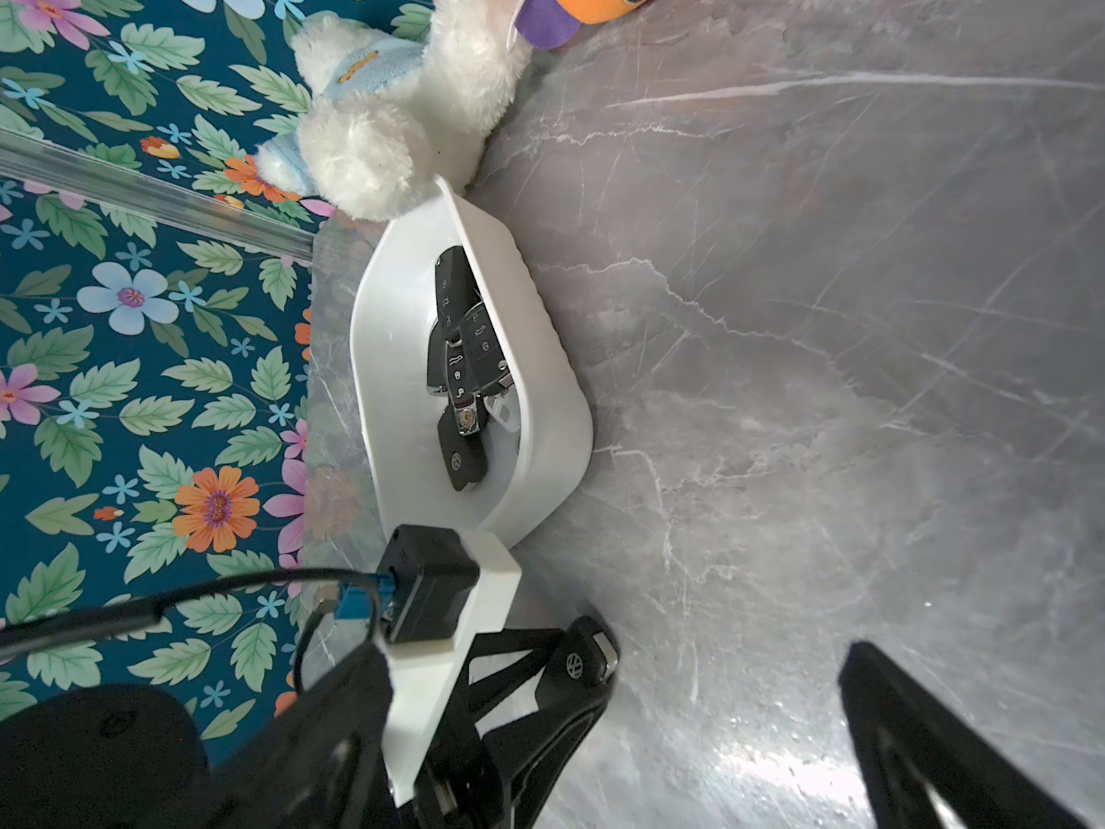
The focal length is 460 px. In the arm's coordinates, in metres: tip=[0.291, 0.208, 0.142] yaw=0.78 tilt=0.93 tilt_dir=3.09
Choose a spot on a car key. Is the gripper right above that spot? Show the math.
Car key: at (463, 450)
Going straight down, the gripper lands at: (816, 580)
Offset right in the picture ≈ -0.229 m
Offset up in the picture ≈ 0.060 m
Picture right, in the arm's axes = (cos(yaw), sin(yaw)) = (cos(0.78), sin(0.78)) = (0.711, 0.703)
Picture up, in the arm's axes = (-sin(yaw), cos(yaw)) = (-0.703, 0.711)
Move = offset right × picture right + offset up × picture up = -0.229 × (0.711, 0.703) + 0.060 × (-0.703, 0.711) = (-0.205, -0.118) m
Goal = tip + move = (0.291, 0.208) + (-0.205, -0.118) = (0.086, 0.090) m
Length of the move = √((-0.205)² + (-0.118)²) = 0.237 m
Lined up (within 0.02 m)? 0.237 ≥ 0.02, so no
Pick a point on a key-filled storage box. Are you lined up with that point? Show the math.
Key-filled storage box: at (536, 459)
Going straight down, the gripper lands at: (816, 580)
Offset right in the picture ≈ -0.107 m
Offset up in the picture ≈ 0.048 m
Picture right, in the arm's axes = (cos(yaw), sin(yaw)) = (cos(0.78), sin(0.78)) = (0.711, 0.703)
Picture up, in the arm's axes = (-sin(yaw), cos(yaw)) = (-0.703, 0.711)
Move = offset right × picture right + offset up × picture up = -0.107 × (0.711, 0.703) + 0.048 × (-0.703, 0.711) = (-0.110, -0.041) m
Goal = tip + move = (0.291, 0.208) + (-0.110, -0.041) = (0.181, 0.167) m
Length of the move = √((-0.110)² + (-0.041)²) = 0.117 m
Lined up (within 0.02 m)? 0.117 ≥ 0.02, so no
